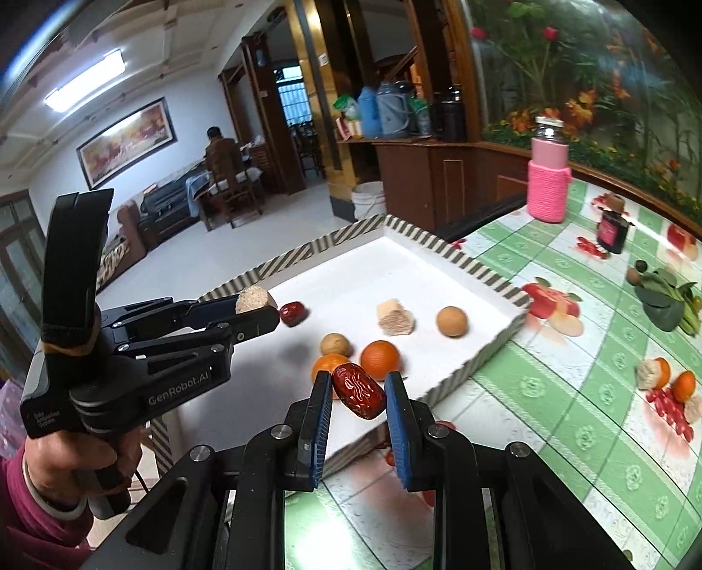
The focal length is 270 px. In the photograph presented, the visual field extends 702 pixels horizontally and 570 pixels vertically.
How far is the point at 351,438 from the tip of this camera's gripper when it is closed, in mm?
71

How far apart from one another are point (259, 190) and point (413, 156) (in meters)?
2.48

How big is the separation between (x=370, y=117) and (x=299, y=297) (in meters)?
1.58

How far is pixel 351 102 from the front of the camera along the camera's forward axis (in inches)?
55.53

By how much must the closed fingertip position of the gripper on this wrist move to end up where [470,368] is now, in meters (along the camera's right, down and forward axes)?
(0.085, 0.006, 0.055)

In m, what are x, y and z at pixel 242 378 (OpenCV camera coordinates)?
(-0.103, 0.061, 0.230)

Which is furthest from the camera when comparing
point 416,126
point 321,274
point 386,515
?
point 416,126

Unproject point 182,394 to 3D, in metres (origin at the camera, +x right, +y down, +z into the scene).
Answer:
(-0.076, 0.037, 0.099)

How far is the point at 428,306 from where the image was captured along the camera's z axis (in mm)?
259

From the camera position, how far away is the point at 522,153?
0.90m

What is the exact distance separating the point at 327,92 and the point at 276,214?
1616 mm

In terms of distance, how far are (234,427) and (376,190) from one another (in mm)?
1905

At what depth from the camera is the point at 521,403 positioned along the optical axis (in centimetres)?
17.5

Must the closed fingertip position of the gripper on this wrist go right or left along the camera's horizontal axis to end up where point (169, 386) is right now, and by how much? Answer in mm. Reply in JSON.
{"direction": "left", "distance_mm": 80}

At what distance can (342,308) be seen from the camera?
276 mm

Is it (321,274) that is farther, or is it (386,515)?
(321,274)

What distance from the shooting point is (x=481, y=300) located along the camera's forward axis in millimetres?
251

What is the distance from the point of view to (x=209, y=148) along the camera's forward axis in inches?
90.15

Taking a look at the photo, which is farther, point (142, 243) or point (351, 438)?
point (142, 243)

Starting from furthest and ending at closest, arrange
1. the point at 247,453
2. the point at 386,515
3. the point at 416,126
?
the point at 416,126, the point at 386,515, the point at 247,453

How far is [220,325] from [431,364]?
0.527ft

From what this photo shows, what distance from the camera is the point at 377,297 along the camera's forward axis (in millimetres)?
280

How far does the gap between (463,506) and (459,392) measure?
0.528 feet

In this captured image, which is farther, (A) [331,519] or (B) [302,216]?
(B) [302,216]

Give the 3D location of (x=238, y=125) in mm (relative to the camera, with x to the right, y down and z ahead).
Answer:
(-1942, -3157, 3479)

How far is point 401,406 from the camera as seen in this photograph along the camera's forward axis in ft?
0.30

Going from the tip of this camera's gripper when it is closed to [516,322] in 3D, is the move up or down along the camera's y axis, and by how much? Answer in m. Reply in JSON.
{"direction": "up", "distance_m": 0.028}
